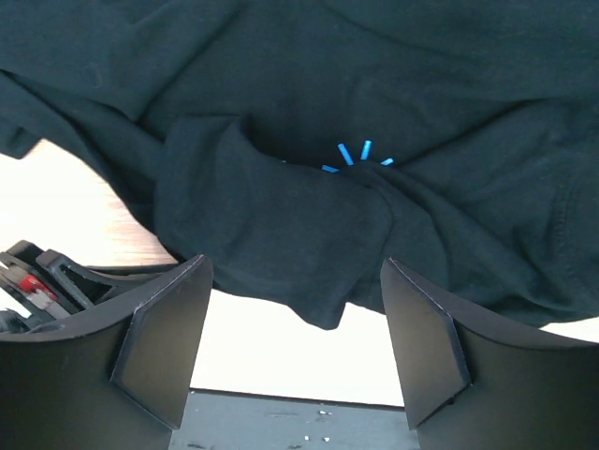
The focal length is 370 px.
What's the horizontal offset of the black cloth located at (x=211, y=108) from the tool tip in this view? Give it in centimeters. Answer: Left: 6.5 cm.
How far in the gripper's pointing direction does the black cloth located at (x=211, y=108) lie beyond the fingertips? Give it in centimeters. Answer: Approx. 16.0 cm.
